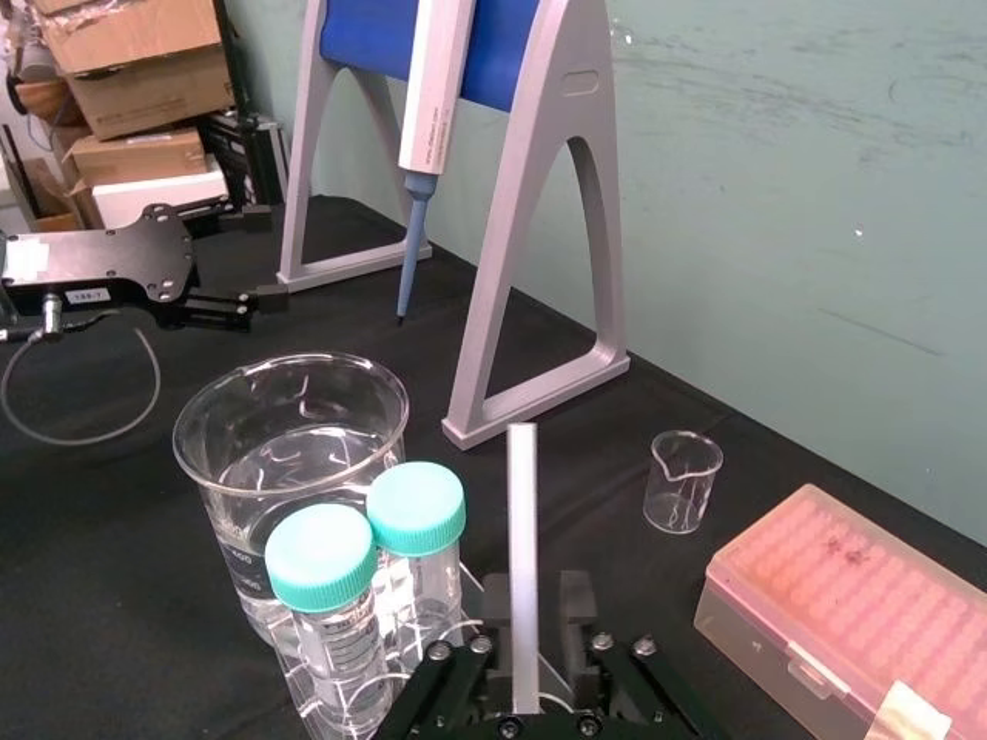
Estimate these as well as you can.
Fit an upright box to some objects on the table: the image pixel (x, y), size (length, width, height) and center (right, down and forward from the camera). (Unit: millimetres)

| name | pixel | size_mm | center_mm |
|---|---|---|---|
| small glass beaker | [685, 466] | [39, 37, 49] | [109, 68, 354] |

